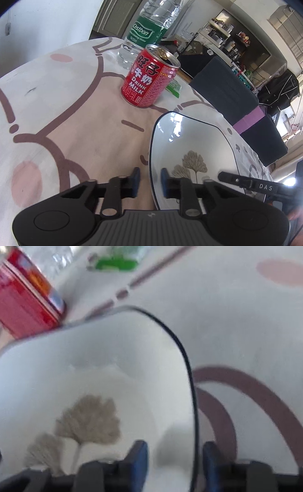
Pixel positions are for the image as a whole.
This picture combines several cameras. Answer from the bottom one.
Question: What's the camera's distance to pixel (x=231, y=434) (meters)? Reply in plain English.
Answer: I'd estimate 0.166 m.

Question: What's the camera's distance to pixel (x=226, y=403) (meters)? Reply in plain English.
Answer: I'd estimate 0.177 m.

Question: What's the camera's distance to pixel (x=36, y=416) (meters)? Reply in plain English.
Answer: I'd estimate 0.199 m.

